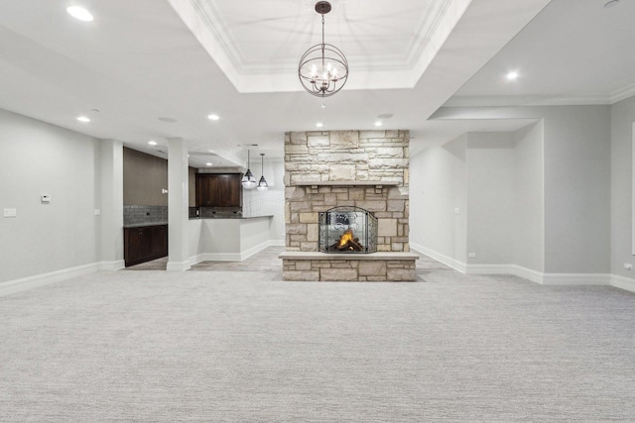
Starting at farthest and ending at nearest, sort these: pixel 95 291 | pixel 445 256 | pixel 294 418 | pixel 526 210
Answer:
pixel 445 256 → pixel 526 210 → pixel 95 291 → pixel 294 418

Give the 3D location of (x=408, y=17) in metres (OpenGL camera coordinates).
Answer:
(0.79, 1.69, -2.70)

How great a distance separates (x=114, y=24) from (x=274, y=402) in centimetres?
284

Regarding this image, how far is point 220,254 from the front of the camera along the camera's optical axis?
7.15m

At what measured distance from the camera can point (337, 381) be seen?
2.03 meters

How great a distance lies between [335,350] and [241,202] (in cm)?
820

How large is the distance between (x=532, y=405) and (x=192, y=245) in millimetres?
6327

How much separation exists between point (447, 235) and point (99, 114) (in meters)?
6.47

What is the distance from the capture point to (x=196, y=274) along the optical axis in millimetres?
5523

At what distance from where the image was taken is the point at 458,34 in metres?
2.46

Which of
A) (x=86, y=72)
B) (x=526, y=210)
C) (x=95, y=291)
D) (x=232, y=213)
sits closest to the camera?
(x=86, y=72)

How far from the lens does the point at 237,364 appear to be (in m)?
2.26

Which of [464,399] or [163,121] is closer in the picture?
[464,399]

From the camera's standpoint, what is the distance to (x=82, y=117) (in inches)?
185

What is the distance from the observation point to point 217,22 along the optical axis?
8.92 ft

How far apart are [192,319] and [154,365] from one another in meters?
0.97

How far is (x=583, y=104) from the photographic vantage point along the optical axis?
15.4 feet

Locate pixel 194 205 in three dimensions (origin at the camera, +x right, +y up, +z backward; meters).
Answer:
(-3.99, 0.19, -10.09)

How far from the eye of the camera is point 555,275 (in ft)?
15.5

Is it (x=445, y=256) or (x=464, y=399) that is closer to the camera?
(x=464, y=399)

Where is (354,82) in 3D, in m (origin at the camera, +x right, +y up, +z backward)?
(0.43, 1.48, -3.57)

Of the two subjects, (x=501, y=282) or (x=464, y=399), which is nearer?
(x=464, y=399)

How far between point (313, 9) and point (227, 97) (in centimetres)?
170
